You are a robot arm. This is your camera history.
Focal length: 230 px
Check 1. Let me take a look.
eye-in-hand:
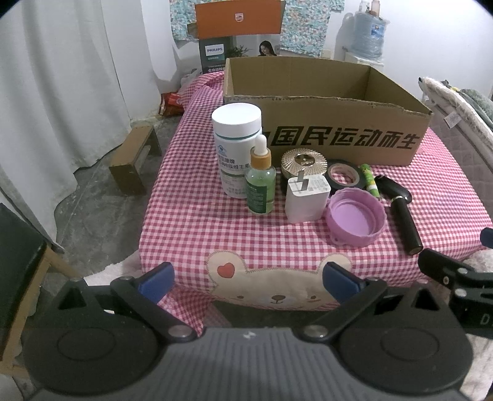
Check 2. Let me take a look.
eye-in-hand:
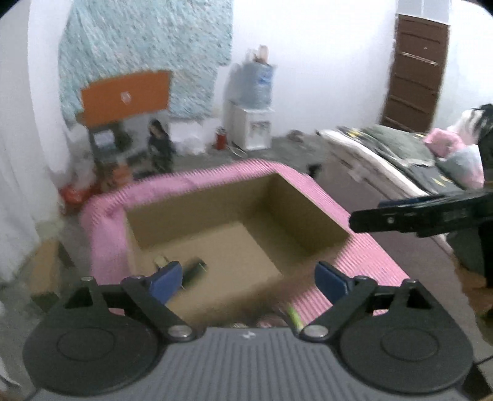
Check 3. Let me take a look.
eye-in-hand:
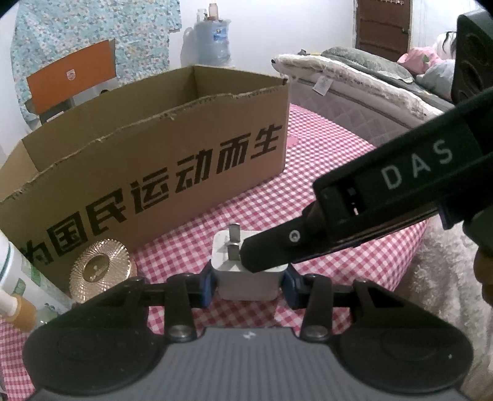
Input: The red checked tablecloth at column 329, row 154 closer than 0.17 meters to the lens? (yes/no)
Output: no
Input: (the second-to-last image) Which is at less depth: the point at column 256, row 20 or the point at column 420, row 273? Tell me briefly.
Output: The point at column 420, row 273 is closer to the camera.
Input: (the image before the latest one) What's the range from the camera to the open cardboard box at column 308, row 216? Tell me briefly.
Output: 0.396 meters from the camera.
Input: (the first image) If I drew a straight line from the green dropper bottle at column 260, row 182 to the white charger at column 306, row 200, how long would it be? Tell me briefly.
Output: Somewhere around 0.052 meters.
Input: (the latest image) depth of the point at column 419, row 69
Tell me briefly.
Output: It's roughly 0.710 meters from the lens.
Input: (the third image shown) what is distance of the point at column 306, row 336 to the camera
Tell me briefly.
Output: Roughly 0.059 meters from the viewpoint.
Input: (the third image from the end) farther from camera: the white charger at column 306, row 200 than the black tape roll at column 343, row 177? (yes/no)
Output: no
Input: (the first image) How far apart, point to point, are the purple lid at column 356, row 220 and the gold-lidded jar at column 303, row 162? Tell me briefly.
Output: Roughly 0.096 meters in a straight line.
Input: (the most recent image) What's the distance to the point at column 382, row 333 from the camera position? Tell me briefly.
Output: 0.052 meters.
